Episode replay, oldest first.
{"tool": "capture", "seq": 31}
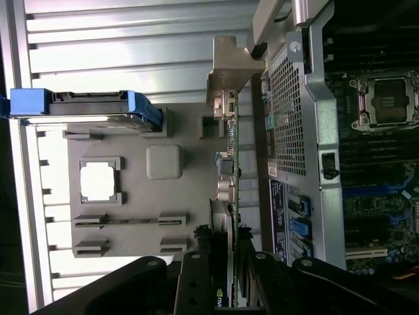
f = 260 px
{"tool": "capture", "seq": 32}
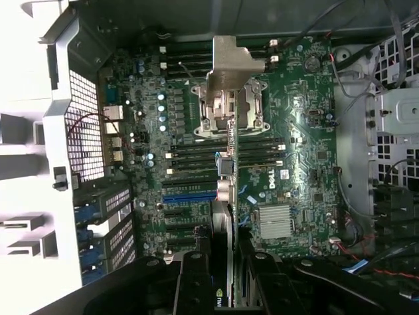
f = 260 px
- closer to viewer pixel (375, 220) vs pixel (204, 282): Pixel (204, 282).
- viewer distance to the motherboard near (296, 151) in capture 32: 14.1 inches.
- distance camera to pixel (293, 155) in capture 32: 14.1 inches.
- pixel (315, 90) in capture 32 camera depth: 14.0 inches.
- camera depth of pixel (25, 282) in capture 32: 14.7 inches.
